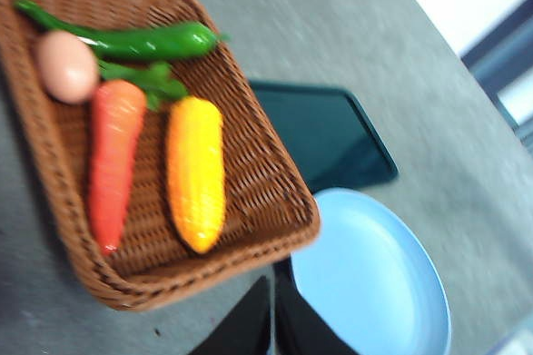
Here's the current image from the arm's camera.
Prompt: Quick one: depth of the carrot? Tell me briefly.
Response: 29.5cm or so.

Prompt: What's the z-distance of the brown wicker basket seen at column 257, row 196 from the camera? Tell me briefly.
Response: It's roughly 37.1cm from the lens.

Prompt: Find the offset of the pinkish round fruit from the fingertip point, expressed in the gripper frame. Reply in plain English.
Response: 15.6cm left, 4.6cm up and 22.0cm forward to reach the pinkish round fruit.

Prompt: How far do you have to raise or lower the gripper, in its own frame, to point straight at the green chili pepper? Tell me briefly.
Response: 6.3cm up relative to the gripper axis.

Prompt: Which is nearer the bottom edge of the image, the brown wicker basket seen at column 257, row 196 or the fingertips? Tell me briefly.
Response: The fingertips are closer to the bottom edge than the brown wicker basket seen at column 257, row 196.

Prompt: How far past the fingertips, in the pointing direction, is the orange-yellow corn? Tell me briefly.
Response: Roughly 19.5cm ahead of the tips.

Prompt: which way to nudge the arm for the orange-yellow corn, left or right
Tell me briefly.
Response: Left, as far as I can tell.

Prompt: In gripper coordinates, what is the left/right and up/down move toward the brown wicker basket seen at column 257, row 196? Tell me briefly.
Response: It's 1.5cm left and 6.7cm down in the gripper's frame.

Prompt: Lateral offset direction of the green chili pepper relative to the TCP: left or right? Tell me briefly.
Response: Hmm, left.

